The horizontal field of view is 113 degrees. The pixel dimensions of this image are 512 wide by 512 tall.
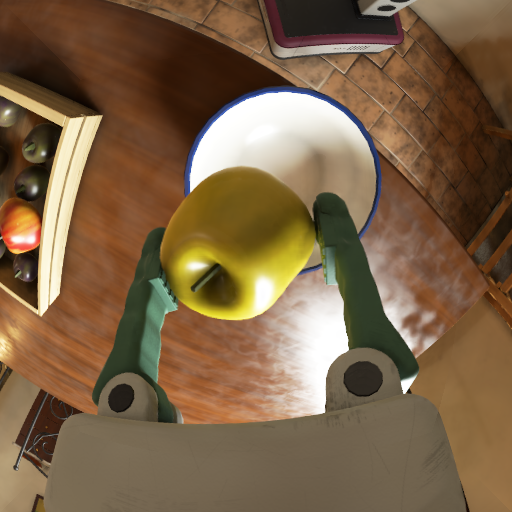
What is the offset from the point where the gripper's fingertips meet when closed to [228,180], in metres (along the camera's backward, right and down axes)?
(0.031, -0.005, -0.020)

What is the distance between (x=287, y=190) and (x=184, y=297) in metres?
0.066

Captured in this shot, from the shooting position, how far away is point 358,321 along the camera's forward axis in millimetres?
68

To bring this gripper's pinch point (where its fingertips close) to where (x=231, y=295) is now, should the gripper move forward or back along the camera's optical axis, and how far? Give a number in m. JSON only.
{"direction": "back", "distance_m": 0.028}

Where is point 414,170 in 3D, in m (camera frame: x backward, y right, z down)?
(-0.963, 0.702, -0.379)

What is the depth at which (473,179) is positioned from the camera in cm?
95.9

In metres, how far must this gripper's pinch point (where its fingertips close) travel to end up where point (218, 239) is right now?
0.045

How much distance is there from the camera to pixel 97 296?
1.142ft

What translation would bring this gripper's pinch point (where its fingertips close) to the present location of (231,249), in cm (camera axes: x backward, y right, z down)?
(4.5, -0.2, 0.9)

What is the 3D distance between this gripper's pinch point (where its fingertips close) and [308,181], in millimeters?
158

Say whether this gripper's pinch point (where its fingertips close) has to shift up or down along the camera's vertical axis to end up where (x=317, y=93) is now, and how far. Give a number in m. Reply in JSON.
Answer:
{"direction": "up", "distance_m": 0.113}

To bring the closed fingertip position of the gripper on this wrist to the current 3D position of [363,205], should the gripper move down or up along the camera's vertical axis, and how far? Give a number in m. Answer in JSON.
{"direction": "up", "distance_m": 0.037}

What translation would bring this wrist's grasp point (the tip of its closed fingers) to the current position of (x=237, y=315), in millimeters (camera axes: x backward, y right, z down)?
(23, -2, 37)

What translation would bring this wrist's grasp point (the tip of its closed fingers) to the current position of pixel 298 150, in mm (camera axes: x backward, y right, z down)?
(-112, 49, -96)

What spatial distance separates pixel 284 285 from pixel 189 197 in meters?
0.056

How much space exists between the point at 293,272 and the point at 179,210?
0.182 ft

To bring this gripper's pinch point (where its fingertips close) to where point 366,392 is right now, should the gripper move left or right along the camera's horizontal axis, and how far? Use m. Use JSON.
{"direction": "right", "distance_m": 0.031}

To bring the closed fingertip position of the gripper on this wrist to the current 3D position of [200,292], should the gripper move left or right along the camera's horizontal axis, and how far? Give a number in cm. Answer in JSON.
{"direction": "left", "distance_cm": 1.8}

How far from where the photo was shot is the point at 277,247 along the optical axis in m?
0.095

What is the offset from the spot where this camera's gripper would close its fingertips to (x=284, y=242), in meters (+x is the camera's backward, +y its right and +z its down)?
(0.037, 0.017, 0.006)
